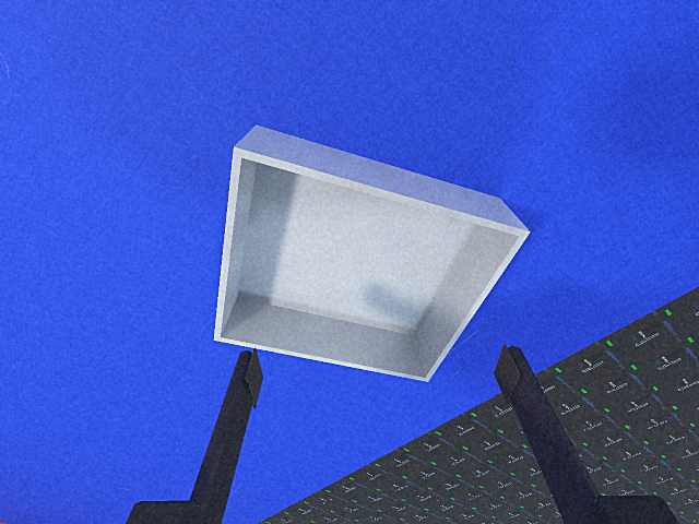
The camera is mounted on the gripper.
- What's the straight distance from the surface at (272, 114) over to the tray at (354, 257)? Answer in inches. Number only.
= 3.8
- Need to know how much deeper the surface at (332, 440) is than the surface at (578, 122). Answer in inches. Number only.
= 6.9
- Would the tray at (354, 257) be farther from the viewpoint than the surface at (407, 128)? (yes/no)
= yes
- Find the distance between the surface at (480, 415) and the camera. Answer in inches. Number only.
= 62.9
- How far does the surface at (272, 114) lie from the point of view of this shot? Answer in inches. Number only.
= 6.8
